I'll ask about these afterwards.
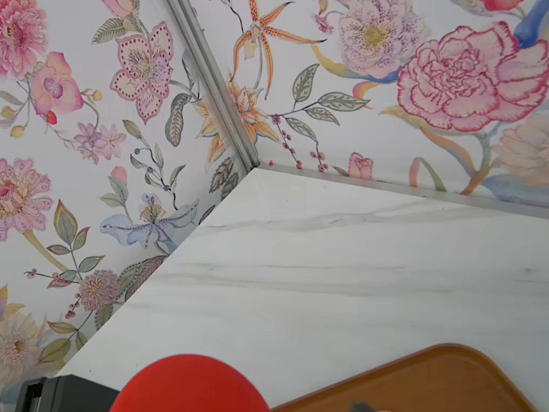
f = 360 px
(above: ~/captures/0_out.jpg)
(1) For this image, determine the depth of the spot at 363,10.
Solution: 53.5 cm
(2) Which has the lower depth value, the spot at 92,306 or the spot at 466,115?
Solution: the spot at 466,115
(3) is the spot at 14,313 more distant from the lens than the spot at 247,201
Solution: no
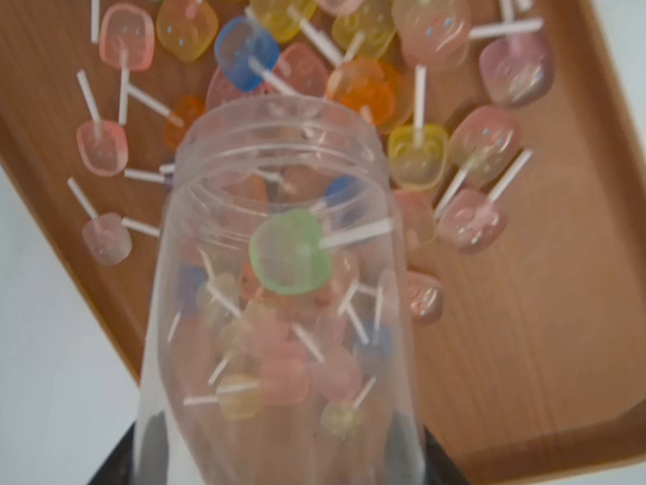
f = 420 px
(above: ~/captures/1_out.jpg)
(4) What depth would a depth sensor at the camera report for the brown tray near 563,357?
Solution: 18.5 cm
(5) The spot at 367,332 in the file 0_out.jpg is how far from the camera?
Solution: 48.8 cm
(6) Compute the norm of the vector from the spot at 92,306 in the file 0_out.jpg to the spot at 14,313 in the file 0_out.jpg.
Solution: 15.7 cm
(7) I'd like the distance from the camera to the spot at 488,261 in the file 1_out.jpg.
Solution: 17.3 cm
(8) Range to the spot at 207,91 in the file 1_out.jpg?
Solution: 15.8 cm
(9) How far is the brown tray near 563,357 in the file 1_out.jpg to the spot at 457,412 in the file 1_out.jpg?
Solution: 4.8 cm
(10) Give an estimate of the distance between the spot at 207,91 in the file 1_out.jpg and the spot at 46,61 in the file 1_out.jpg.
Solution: 7.3 cm
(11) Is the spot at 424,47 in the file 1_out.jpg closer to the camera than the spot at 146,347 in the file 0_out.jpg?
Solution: yes
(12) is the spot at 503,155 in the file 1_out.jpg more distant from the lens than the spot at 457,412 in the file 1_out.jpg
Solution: no
